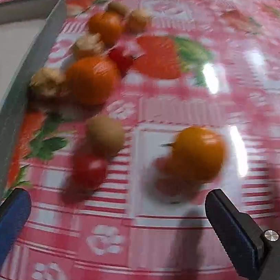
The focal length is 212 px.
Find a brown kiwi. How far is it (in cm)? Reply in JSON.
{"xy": [107, 135], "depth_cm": 12.3}
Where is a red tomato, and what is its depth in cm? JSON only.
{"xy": [89, 169], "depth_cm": 11.6}
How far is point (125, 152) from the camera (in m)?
0.141
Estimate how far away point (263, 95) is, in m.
0.170
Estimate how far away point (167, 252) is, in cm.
10.3
